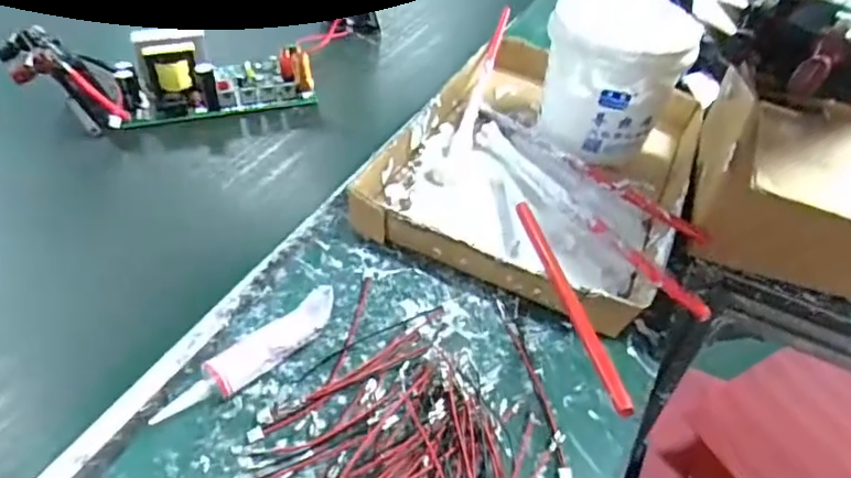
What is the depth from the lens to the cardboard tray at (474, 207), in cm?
56.2
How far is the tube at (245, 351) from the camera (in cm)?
39.0
